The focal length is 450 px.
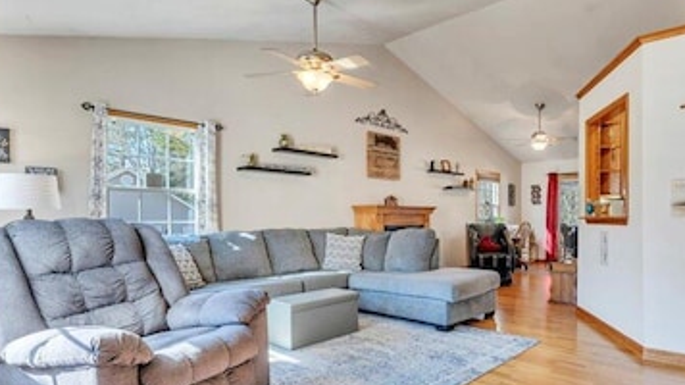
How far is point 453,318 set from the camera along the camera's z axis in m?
3.85

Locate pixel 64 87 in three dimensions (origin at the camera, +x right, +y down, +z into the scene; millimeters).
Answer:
(-2256, -851, 4247)

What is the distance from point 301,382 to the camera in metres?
2.82

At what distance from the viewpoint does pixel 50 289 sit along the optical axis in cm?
236

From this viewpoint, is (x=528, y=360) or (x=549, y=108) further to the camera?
(x=549, y=108)

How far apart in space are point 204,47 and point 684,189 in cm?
456

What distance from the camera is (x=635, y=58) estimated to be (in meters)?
3.27

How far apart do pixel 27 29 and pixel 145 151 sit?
1.27 meters

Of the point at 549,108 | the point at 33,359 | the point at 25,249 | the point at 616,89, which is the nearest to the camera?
the point at 33,359

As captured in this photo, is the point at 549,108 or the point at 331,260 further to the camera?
the point at 549,108

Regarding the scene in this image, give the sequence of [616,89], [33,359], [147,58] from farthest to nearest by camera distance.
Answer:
[147,58], [616,89], [33,359]

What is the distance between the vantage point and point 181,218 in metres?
5.01

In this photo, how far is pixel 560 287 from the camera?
4848 mm

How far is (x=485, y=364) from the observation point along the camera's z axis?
296 centimetres

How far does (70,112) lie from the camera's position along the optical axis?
4.25 metres

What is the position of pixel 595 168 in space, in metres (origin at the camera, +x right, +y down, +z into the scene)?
(2.56, -0.23, 4.20)

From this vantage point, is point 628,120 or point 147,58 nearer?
point 628,120

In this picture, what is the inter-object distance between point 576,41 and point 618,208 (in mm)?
2232

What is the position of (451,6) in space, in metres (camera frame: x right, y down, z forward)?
(1.16, -1.88, 4.61)

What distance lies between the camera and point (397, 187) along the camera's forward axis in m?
6.73

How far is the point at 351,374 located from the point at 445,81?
5228mm

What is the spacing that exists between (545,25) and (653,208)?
102 inches

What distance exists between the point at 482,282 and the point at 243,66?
3.42 metres
